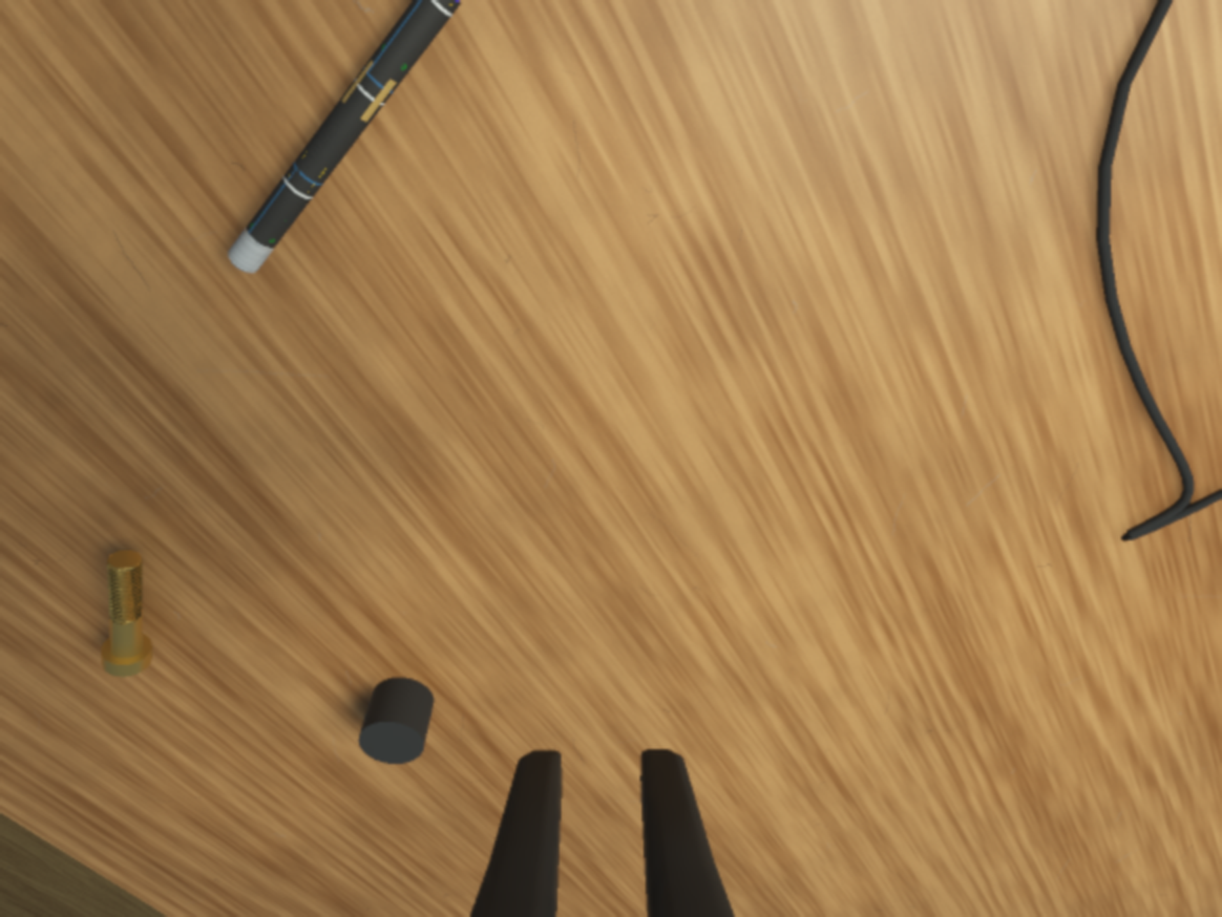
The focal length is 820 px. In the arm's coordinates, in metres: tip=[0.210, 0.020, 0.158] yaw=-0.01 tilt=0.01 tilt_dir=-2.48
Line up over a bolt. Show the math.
Bolt: pixel (125, 618)
Where the gripper would land: (603, 266)
Gap right in the image ≈ -0.193 m
Gap up in the image ≈ -0.140 m
Image right, in the arm's axes = (cos(yaw), sin(yaw)) = (cos(-0.01), sin(-0.01)) = (1.000, -0.010)
Image up, in the arm's axes = (-sin(yaw), cos(yaw)) = (0.010, 1.000)
Move = gap right * image right + gap up * image up = -0.193 * (1.000, -0.010) + (-0.140) * (0.010, 1.000) = (-0.194, -0.138) m
Goal = tip + move = (0.210, 0.020) + (-0.194, -0.138) = (0.016, -0.118) m
Length of the move = sqrt((-0.194)^2 + (-0.138)^2) = 0.238 m
Lined up to begin with (within 0.02 m)? 0.238 >= 0.02, so no
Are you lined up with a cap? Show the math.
Cap: pixel (396, 721)
Where the gripper would land: (603, 266)
Gap right in the image ≈ -0.089 m
Gap up in the image ≈ -0.190 m
Image right, in the arm's axes = (cos(yaw), sin(yaw)) = (cos(-0.01), sin(-0.01)) = (1.000, -0.010)
Image up, in the arm's axes = (-sin(yaw), cos(yaw)) = (0.010, 1.000)
Move = gap right * image right + gap up * image up = -0.089 * (1.000, -0.010) + (-0.190) * (0.010, 1.000) = (-0.091, -0.189) m
Goal = tip + move = (0.210, 0.020) + (-0.091, -0.189) = (0.119, -0.169) m
Length of the move = sqrt((-0.091)^2 + (-0.189)^2) = 0.210 m
Lined up (within 0.02 m)? 0.210 >= 0.02, so no
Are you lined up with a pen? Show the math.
Pen: pixel (340, 128)
Where the gripper would land: (603, 266)
Gap right in the image ≈ -0.074 m
Gap up in the image ≈ 0.044 m
Image right, in the arm's axes = (cos(yaw), sin(yaw)) = (cos(-0.01), sin(-0.01)) = (1.000, -0.010)
Image up, in the arm's axes = (-sin(yaw), cos(yaw)) = (0.010, 1.000)
Move = gap right * image right + gap up * image up = -0.074 * (1.000, -0.010) + 0.044 * (0.010, 1.000) = (-0.074, 0.045) m
Goal = tip + move = (0.210, 0.020) + (-0.074, 0.045) = (0.136, 0.065) m
Length of the move = sqrt((-0.074)^2 + 0.045^2) = 0.087 m
Lined up (within 0.02 m)? 0.087 >= 0.02, so no
